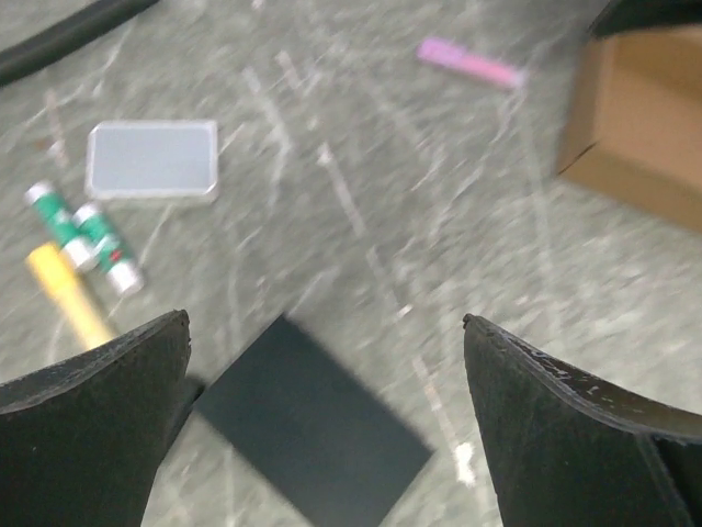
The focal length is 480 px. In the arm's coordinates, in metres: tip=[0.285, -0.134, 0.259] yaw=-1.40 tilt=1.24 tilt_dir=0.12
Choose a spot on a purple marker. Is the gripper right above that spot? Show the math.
Purple marker: pixel (437, 52)
Where the gripper would land: (291, 390)
Offset right in the image ~ 0.135 m
Offset up in the image ~ 0.346 m
Image right, in the arm's axes = (cos(yaw), sin(yaw)) = (cos(-1.40), sin(-1.40)) = (0.170, -0.985)
Image up, in the arm's axes = (-sin(yaw), cos(yaw)) = (0.985, 0.170)
Move = offset right * image right + offset up * image up = 0.135 * (0.170, -0.985) + 0.346 * (0.985, 0.170) = (0.364, -0.074) m
Goal = tip + move = (0.285, -0.134) + (0.364, -0.074) = (0.649, -0.208) m
Distance to move = sqrt(0.364**2 + (-0.074)**2) = 0.371 m
Lined up (within 0.02 m)? 0.371 >= 0.02, so no
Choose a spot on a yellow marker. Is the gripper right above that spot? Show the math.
Yellow marker: pixel (49, 266)
Where the gripper would land: (291, 390)
Offset right in the image ~ -0.194 m
Offset up in the image ~ 0.089 m
Image right, in the arm's axes = (cos(yaw), sin(yaw)) = (cos(-1.40), sin(-1.40)) = (0.170, -0.985)
Image up, in the arm's axes = (-sin(yaw), cos(yaw)) = (0.985, 0.170)
Move = offset right * image right + offset up * image up = -0.194 * (0.170, -0.985) + 0.089 * (0.985, 0.170) = (0.055, 0.206) m
Goal = tip + move = (0.285, -0.134) + (0.055, 0.206) = (0.340, 0.072) m
Distance to move = sqrt(0.055**2 + 0.206**2) = 0.213 m
Lined up (within 0.02 m)? 0.213 >= 0.02, so no
